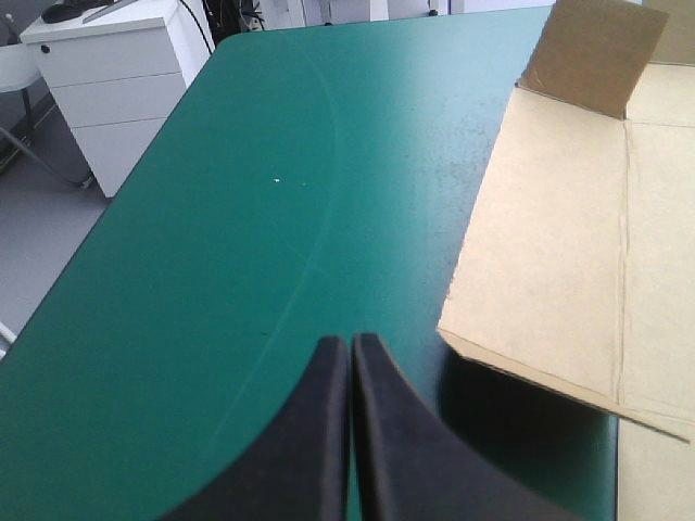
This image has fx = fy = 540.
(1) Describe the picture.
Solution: A dark gripper reaches over a green tabletop with unfolded brown cardboard on the right and a white drawer unit in the background.
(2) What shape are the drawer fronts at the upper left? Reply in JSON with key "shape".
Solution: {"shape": "rectangular"}
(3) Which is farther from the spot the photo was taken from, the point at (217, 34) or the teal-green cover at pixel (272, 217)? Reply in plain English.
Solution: The point at (217, 34) sits farther back.
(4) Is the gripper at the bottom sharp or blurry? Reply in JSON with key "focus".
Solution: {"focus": "blurry"}
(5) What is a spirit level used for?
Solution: It checks whether a surface is level or upright.
